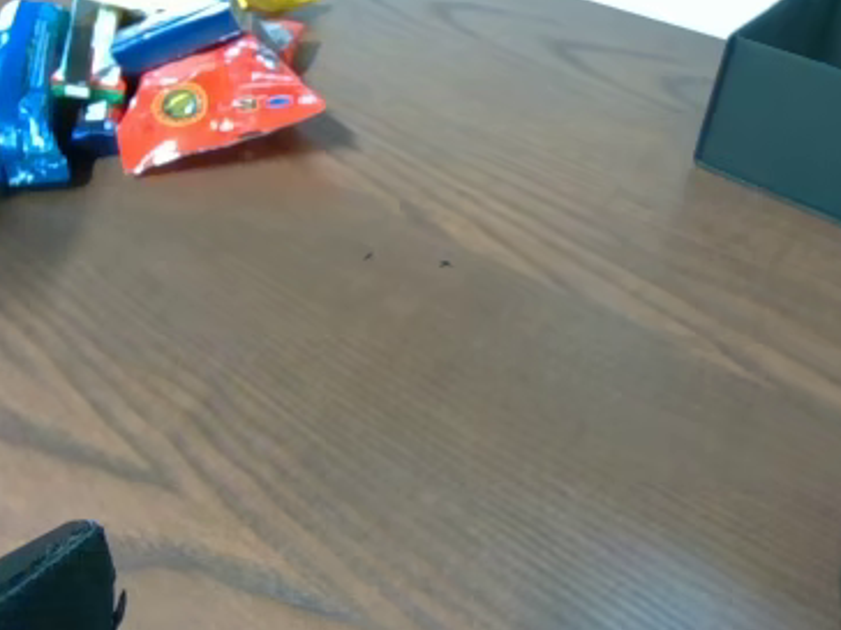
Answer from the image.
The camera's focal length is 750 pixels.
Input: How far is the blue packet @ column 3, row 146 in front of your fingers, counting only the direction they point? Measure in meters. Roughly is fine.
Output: approximately 0.30 meters
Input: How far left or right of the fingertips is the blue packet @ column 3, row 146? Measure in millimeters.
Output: left by 238 millimeters
